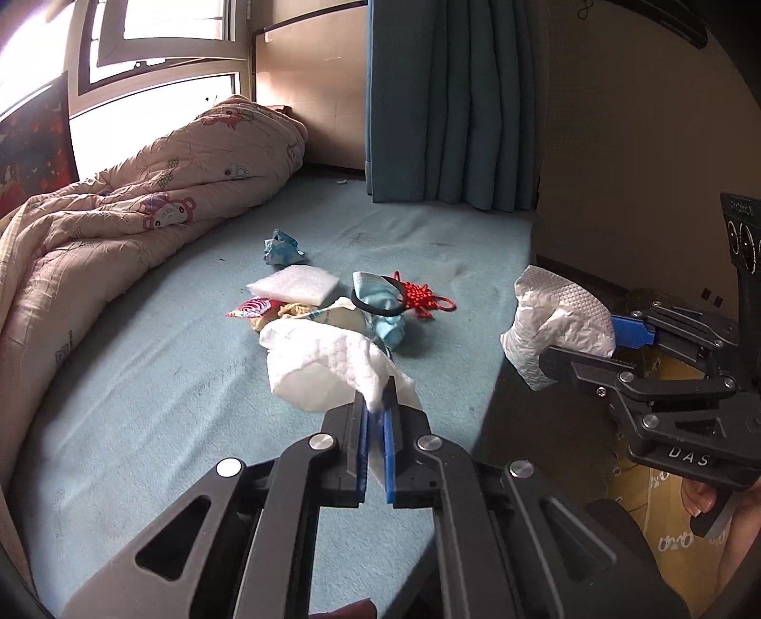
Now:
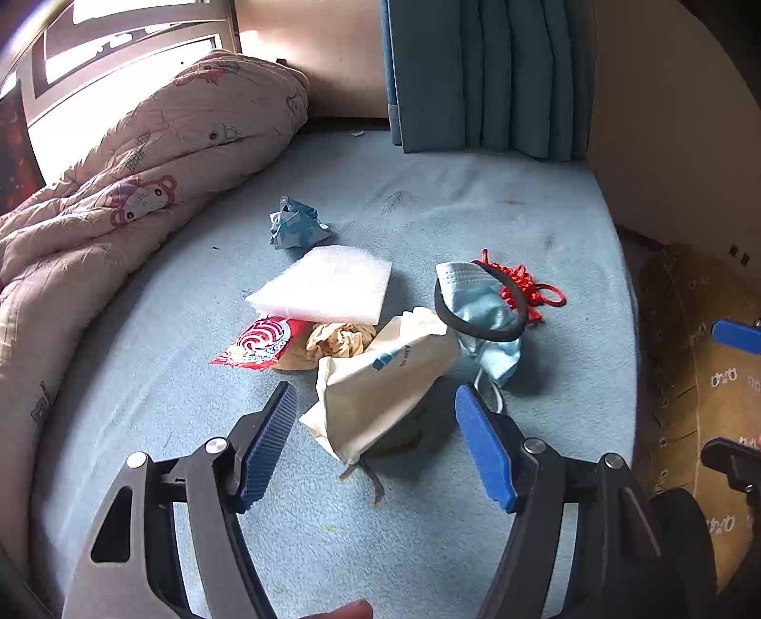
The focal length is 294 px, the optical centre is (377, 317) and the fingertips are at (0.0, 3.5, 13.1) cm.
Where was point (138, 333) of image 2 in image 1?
[158, 309]
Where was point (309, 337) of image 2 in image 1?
[280, 309]
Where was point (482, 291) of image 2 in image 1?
[380, 290]
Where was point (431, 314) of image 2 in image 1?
[348, 300]
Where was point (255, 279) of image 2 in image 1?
[250, 282]
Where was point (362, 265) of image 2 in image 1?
[318, 278]
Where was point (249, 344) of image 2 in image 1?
[246, 309]
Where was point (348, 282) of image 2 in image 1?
[307, 286]
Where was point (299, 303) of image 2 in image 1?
[277, 293]
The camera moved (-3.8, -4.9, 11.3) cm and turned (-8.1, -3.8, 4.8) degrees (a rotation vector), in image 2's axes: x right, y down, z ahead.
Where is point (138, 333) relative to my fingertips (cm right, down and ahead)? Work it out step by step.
Same point in image 1: (158, 309)
Lens distortion: noticeable, but triangulation still works here
Corrected for the turn = (158, 309) rotated by (8.1, 3.8, -4.8) degrees = (183, 285)
Disparity in y = 285 - 333 = -48 px
Pixels from centre = 285 - 317 = -32 px
Depth = (focal length * move down - pixels from centre * move ahead) / disparity = (294 * (-4.9) - (-32) * 11.3) / (-48) = (-1440.6 - (-361.6)) / (-48) = -1079 / (-48) = 22.5 cm
Right of the camera ≈ -24.2 cm
Down from the camera ≈ 1.6 cm
From the fingertips = (right, down, depth) - fingertips = (-24.2, 1.6, 22.5) - (0.0, 3.5, 13.1) = (-24.2, -1.9, 9.4) cm
Is that point where the fingertips would close? no
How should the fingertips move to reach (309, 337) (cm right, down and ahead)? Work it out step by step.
Same point in image 1: (280, 309)
Lens distortion: small
Corrected for the turn = (280, 309) rotated by (8.1, 3.8, -4.8) degrees = (298, 275)
Disparity in y = 275 - 337 = -62 px
Pixels from centre = 275 - 317 = -42 px
Depth = (focal length * move down - pixels from centre * move ahead) / disparity = (294 * (-4.9) - (-42) * 11.3) / (-62) = (-1440.6 - (-474.6)) / (-62) = -966 / (-62) = 15.6 cm
Right of the camera = (x - centre x) * depth / focal length = (309 - 377) * 15.6 / 294 = -3.6 cm
Down from the camera = (y - centre y) * depth / focal length = (337 - 317) * 15.6 / 294 = 1.1 cm
From the fingertips = (right, down, depth) - fingertips = (-3.6, 1.1, 15.6) - (0.0, 3.5, 13.1) = (-3.6, -2.4, 2.5) cm
Is that point where the fingertips would close? no
